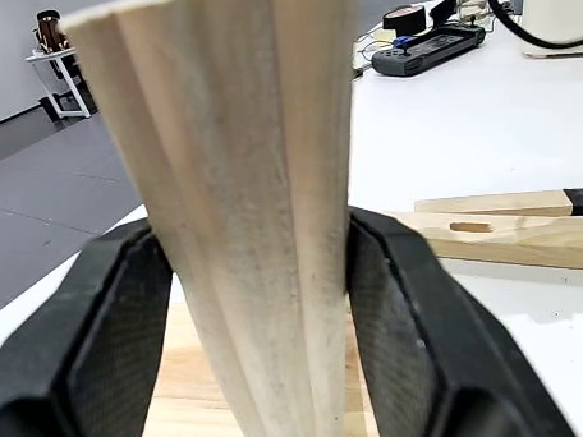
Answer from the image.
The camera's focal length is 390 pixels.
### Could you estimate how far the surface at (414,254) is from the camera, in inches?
2.7 inches

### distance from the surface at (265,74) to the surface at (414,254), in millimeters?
40 millimeters

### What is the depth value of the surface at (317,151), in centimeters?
6.8 centimeters

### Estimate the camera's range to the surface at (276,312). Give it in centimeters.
9.2 centimeters

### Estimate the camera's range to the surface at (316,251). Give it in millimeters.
81 millimeters

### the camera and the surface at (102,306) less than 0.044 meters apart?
nope

